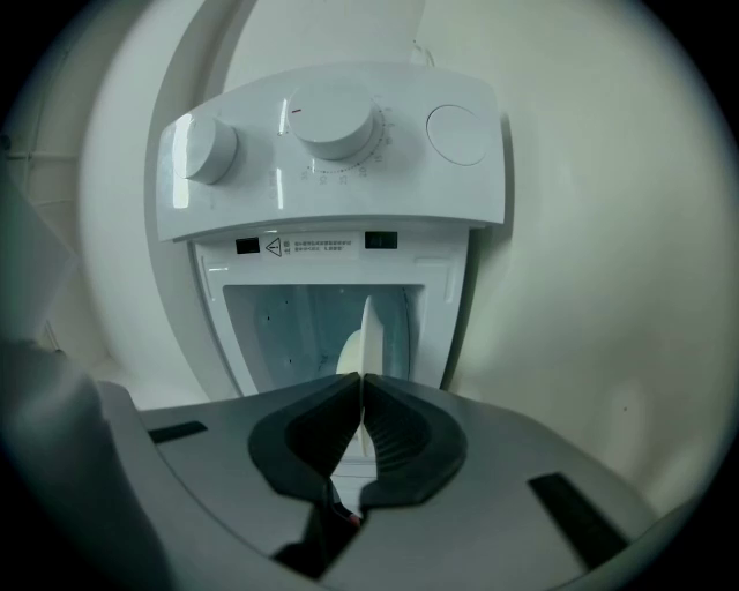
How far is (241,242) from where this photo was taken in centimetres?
11.6

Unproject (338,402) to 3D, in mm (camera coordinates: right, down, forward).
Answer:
(-16, 59, 83)

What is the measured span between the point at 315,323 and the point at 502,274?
0.399 m

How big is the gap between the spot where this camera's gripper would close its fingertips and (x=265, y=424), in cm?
6.4

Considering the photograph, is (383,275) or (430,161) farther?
(383,275)

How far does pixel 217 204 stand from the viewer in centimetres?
7.6

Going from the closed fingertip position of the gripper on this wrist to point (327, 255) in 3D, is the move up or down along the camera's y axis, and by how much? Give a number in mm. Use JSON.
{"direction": "up", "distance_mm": 79}

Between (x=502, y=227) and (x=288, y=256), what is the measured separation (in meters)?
0.156

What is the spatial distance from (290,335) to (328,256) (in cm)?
25.6

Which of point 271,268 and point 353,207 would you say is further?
point 271,268

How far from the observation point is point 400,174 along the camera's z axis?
0.075m

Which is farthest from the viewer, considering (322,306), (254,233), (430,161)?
(322,306)

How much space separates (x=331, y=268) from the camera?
0.123 metres

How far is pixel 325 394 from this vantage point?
0.078 m

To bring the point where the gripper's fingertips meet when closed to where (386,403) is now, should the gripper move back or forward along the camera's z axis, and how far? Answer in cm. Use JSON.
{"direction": "back", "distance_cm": 2.3}

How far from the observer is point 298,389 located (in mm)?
80

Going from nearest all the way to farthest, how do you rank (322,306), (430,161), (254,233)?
(430,161) → (254,233) → (322,306)

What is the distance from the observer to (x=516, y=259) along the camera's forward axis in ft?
0.306

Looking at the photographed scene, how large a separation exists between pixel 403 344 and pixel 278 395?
0.154m

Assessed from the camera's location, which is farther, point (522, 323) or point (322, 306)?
point (322, 306)

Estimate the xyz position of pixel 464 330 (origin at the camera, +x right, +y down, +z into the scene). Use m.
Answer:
(0.095, 0.039, 0.158)

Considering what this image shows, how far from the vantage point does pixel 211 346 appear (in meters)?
0.145

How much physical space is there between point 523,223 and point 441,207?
59 mm

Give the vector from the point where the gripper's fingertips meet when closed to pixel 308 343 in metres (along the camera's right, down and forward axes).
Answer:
(-0.137, 0.071, 0.290)

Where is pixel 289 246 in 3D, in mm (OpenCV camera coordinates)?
(-58, -33, 118)

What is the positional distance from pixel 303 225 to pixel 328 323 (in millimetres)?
374

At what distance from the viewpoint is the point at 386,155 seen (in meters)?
0.071
